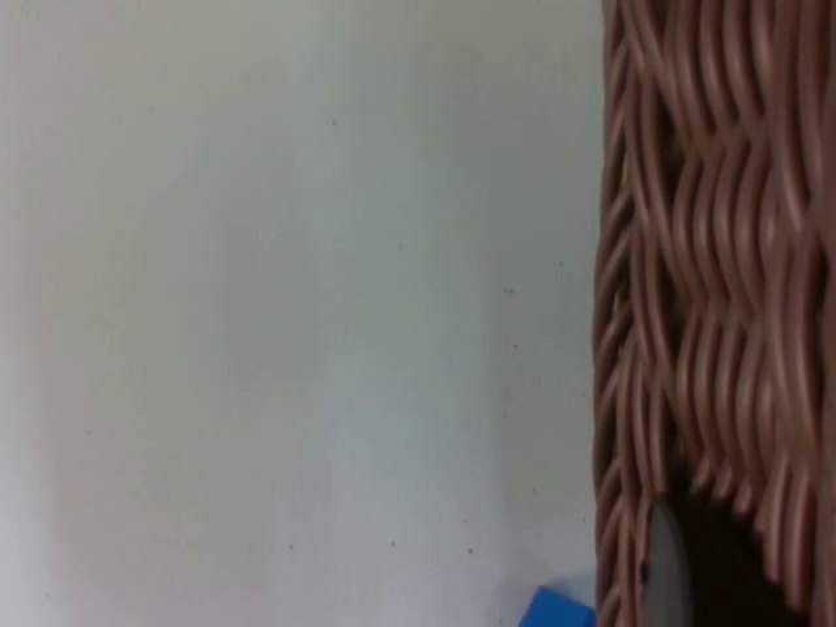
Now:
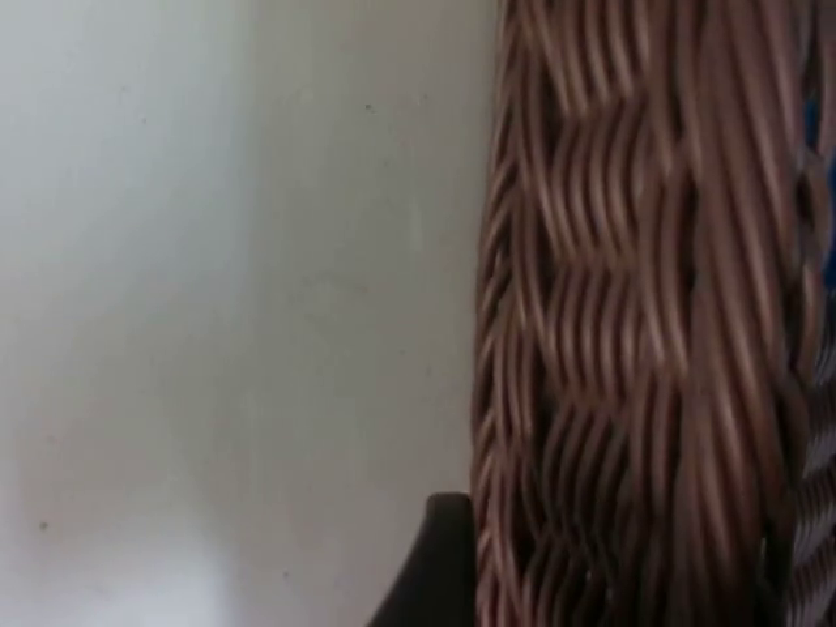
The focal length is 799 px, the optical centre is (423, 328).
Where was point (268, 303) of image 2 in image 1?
[430, 61]
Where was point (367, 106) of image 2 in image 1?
out of view
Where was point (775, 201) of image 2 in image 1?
out of view
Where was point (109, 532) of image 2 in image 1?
[358, 147]
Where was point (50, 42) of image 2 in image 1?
out of view
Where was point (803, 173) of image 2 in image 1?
out of view
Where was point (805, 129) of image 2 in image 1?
out of view
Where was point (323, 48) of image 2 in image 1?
out of view
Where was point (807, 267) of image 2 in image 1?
out of view
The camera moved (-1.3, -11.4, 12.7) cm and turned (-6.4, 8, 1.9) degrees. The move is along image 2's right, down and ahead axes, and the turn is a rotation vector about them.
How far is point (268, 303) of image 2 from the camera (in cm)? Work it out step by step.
In image 1: (430, 61)
Lens distortion: small
Without the rotation = (430, 61) rotated by (6.4, -8, -1.9) degrees = (305, -44)
Shift in y = -44 − 303 = -347 px
Pixels from centre = -44 − 328 = -372 px
Depth = (focal length × move down − pixels from centre × move ahead) / shift = (799 × (-11.4) − (-372) × 12.7) / (-347) = (-9108.6 − (-4724.4)) / (-347) = -4384.2 / (-347) = 12.6 cm
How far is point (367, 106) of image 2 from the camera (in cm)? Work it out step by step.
In image 1: out of view, so can't triangulate
Depth by eye ≈ 13.8 cm
